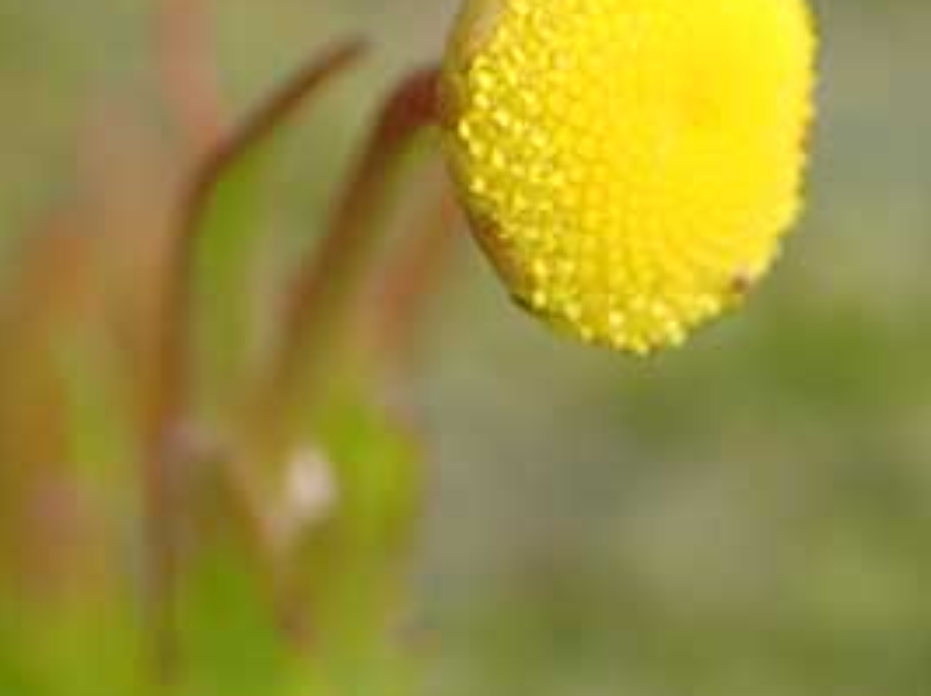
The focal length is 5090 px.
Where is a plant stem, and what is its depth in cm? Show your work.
Pixel: (183, 316)
Edge pixels: (162, 659), (316, 57)
Size in the image = sqrt((316 - 162)^2 + (659 - 57)^2) = 621 px
True size ≈ 1.3 cm
Distance from the camera = focal length * true size / size in the image = 5090 * 1.3 / 621 = 10.7 cm
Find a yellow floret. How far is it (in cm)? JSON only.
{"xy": [631, 106], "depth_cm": 9.4}
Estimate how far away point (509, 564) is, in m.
0.148
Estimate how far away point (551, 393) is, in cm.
15.4
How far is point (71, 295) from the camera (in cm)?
13.0
